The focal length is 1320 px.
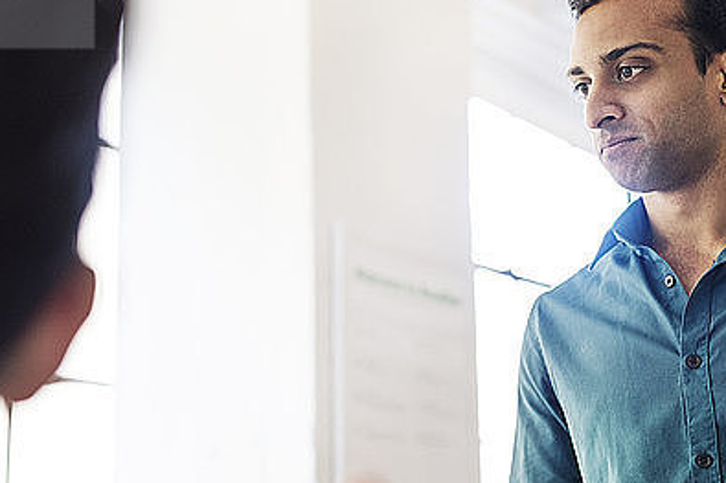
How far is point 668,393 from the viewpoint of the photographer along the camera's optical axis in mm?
1568

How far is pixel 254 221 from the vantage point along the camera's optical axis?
2.31m

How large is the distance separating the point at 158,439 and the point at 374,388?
0.39 meters

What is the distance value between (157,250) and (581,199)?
2199mm

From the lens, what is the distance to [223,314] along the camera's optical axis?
229 cm

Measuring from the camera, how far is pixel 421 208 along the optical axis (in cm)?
253

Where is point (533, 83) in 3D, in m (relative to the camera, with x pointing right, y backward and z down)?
(0.53, -4.14, -0.49)

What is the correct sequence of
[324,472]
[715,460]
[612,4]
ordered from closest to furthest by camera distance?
[715,460], [612,4], [324,472]

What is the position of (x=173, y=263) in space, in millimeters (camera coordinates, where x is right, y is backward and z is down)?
(-336, -2347, 39)

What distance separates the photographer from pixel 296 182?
229 cm

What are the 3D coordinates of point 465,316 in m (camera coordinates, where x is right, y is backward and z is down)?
(0.20, -2.62, 0.15)

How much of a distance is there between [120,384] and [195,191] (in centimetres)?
37

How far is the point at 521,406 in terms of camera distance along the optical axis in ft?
5.77

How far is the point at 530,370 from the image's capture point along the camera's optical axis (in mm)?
1749

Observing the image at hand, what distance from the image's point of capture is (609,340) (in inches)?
64.9

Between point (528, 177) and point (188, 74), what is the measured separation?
1.82 metres

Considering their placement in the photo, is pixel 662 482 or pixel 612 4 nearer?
pixel 662 482

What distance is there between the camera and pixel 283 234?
7.52ft

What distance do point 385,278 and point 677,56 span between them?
802 millimetres

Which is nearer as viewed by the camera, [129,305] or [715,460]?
[715,460]

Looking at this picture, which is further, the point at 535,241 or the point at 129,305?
the point at 535,241

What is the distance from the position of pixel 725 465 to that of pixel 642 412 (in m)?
0.12

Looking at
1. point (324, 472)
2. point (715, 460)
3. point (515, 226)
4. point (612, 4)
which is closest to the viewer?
point (715, 460)
